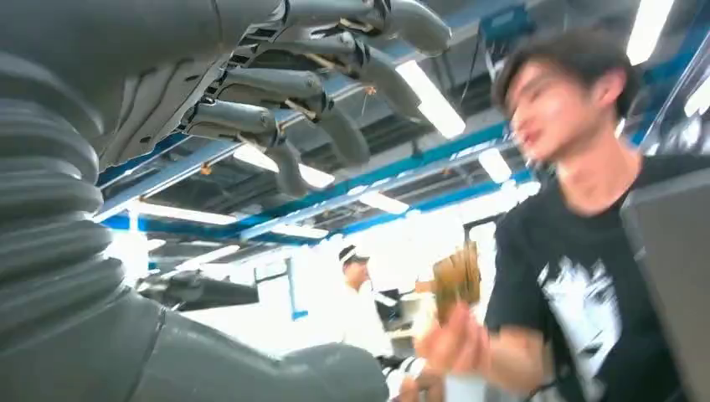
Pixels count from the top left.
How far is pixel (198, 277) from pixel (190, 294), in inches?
1.1
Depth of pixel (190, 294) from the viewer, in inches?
21.8
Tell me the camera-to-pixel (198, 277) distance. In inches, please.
22.4
